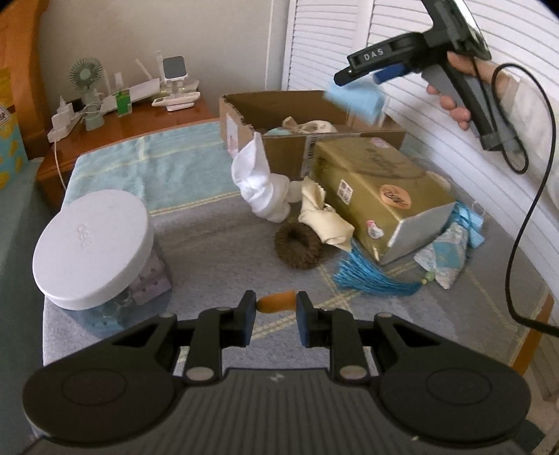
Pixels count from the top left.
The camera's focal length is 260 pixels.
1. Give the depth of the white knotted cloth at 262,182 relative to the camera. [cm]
21.3 centimeters
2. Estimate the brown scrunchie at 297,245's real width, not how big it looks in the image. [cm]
4.4 centimeters
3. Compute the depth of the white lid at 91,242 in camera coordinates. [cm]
13.5 centimeters
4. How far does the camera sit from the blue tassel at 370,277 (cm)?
20.9 centimeters
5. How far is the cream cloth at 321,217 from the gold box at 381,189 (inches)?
2.2 inches
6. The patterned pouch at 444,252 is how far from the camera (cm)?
21.6 centimeters
